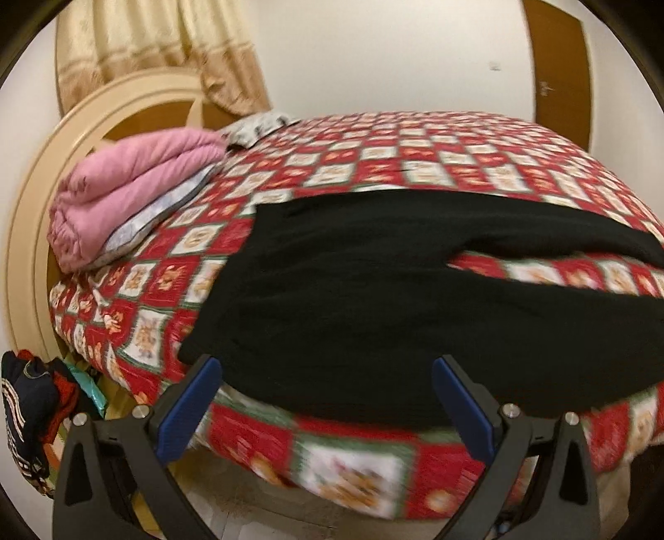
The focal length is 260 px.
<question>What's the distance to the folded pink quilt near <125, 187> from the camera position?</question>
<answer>around 0.403 meters</answer>
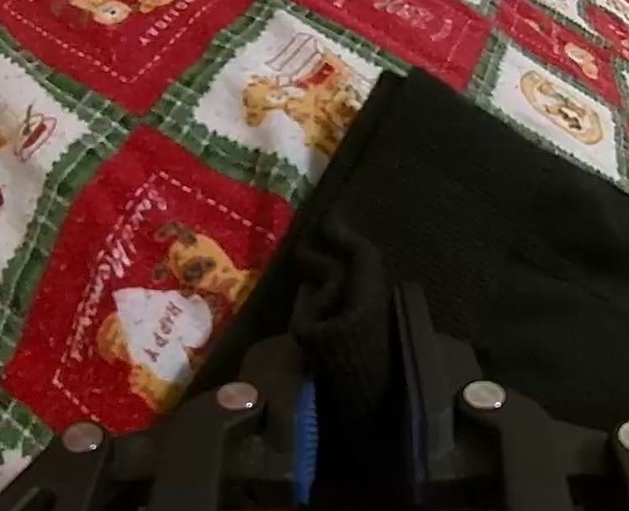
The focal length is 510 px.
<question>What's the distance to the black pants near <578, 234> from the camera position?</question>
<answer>around 0.129 meters</answer>
